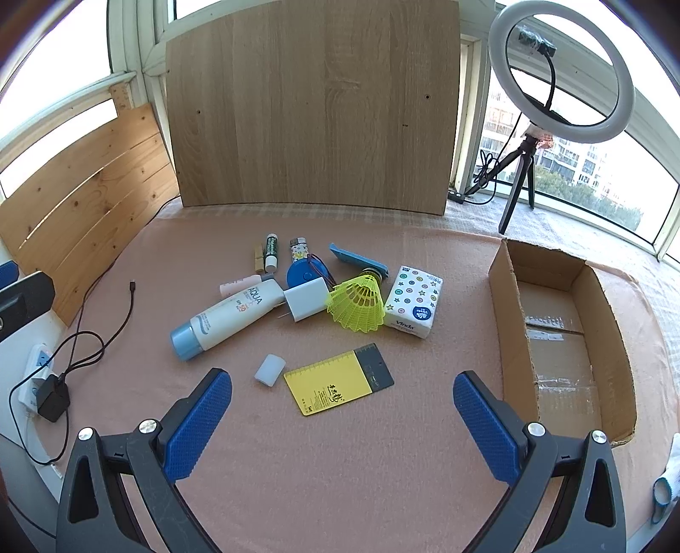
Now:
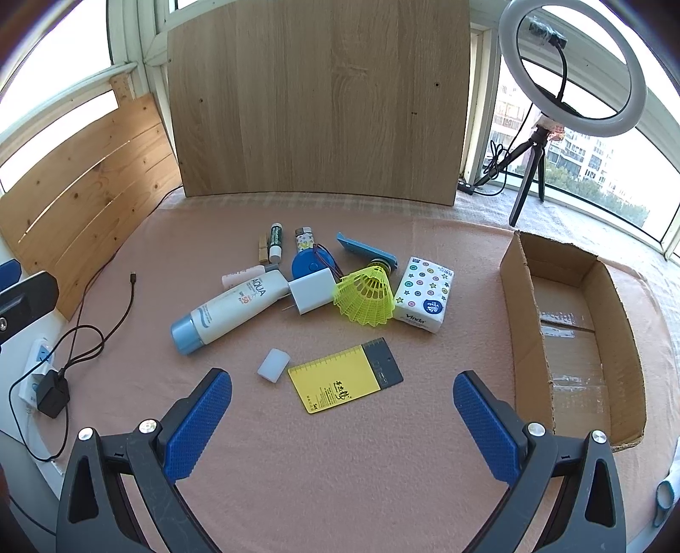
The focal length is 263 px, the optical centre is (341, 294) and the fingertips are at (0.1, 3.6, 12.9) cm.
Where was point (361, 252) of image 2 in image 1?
[353, 262]
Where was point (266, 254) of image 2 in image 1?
[262, 263]
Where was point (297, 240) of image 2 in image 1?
[292, 250]
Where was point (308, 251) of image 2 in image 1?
[303, 261]
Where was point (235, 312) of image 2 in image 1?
[232, 319]
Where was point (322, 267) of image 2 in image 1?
[316, 276]
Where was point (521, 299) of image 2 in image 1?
[508, 305]
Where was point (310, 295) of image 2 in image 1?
[304, 303]
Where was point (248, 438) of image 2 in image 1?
[243, 441]
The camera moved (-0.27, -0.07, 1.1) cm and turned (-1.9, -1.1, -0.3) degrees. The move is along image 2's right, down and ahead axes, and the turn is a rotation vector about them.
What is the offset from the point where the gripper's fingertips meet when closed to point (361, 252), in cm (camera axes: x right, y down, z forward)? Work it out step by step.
Same point in image 1: (353, 262)
Lens distortion: small
With the camera's turn undone = (353, 262) rotated by (1.9, 1.1, 0.3) degrees = (358, 253)
Shift in x = 358 - 361 = -3 px, too small to triangulate
Estimated depth: about 31.4 cm
Right of the camera = (x - centre x) * depth / focal length = (361 - 341) * 31.4 / 263 = 2.4 cm
Down from the camera = (y - centre y) * depth / focal length = (252 - 294) * 31.4 / 263 = -5.0 cm
Offset = (right, down, depth) - fingertips = (2.4, -5.0, 31.4) - (0.1, 3.6, 12.9) = (2.3, -8.6, 18.5) cm
Between the fingers? no
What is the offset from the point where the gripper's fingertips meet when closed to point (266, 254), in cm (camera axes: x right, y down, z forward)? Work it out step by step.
Same point in image 1: (262, 263)
Lens distortion: small
With the camera's turn undone = (262, 263) rotated by (1.9, 1.1, 0.3) degrees = (267, 254)
Shift in x = 267 - 266 = 1 px, too small to triangulate
Estimated depth: about 32.7 cm
Right of the camera: about -9.6 cm
Down from the camera: about -5.2 cm
Offset = (right, down, depth) - fingertips = (-9.6, -5.2, 32.7) - (0.1, 3.6, 12.9) = (-9.7, -8.8, 19.8) cm
Between the fingers? no
